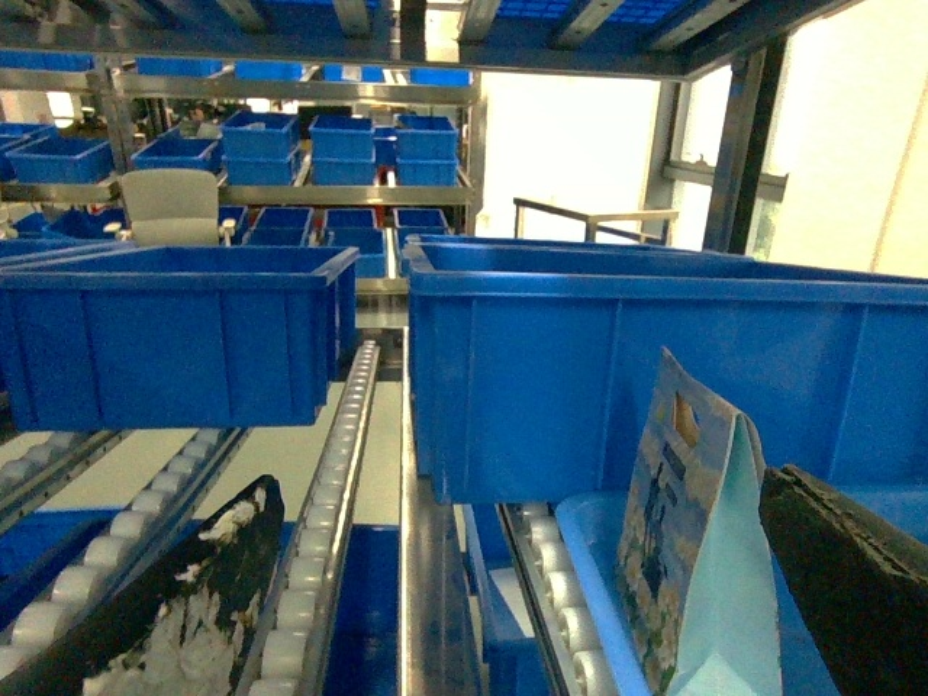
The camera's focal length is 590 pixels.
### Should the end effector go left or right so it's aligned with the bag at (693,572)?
Right, as far as I can tell.

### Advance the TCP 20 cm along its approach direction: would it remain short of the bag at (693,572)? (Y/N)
N

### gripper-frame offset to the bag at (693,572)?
It's 8.7 cm right, 13.8 cm down and 9.7 cm forward.

